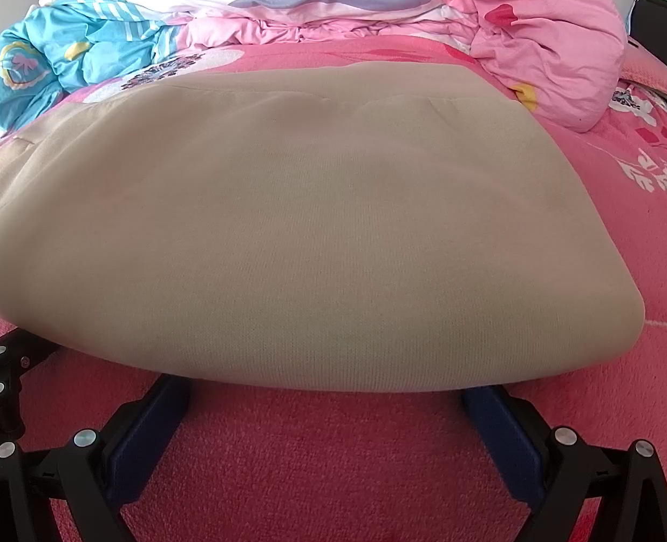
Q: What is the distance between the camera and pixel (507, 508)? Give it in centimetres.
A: Around 8cm.
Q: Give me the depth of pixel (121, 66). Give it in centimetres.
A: Around 39cm.
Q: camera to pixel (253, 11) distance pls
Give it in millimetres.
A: Around 354mm.
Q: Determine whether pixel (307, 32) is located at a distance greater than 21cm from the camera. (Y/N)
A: Y.
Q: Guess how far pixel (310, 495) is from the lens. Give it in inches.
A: Around 4in.
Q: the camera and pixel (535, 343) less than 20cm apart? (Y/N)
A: Y.
